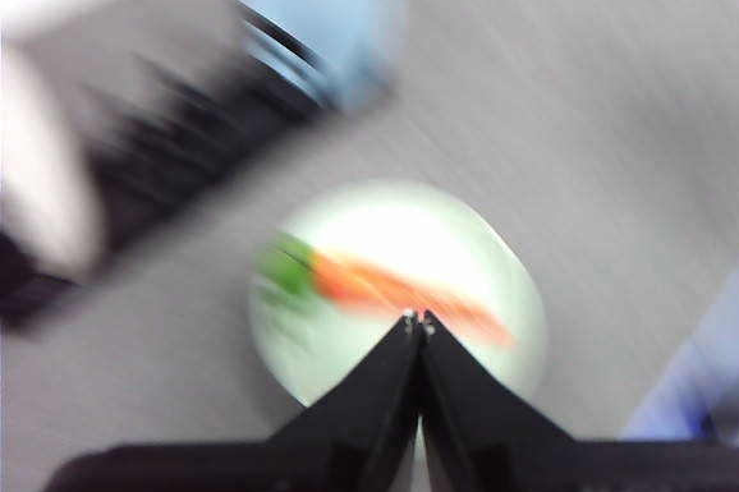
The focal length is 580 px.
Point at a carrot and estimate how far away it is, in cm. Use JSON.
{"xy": [348, 281], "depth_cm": 47.3}
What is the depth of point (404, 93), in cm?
61.6
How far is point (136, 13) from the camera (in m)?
0.719
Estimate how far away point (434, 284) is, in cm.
47.3
